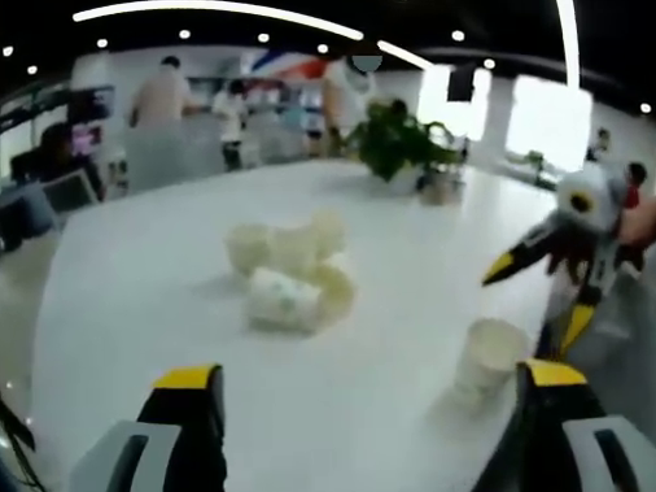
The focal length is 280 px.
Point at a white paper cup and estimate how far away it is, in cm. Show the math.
Location: (280, 300)
Edge pixels: (281, 326), (289, 278)
Size in the image = √((289 − 281)² + (326 − 278)²) = 49 px
Actual size ≈ 5.9 cm
Depth = focal length × actual size ÷ size in the image = 280 × 5.9 ÷ 49 = 33.7 cm
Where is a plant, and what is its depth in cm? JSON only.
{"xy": [390, 143], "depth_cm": 79.9}
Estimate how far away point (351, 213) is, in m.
0.735
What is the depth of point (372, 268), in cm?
49.5
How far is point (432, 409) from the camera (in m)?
0.247
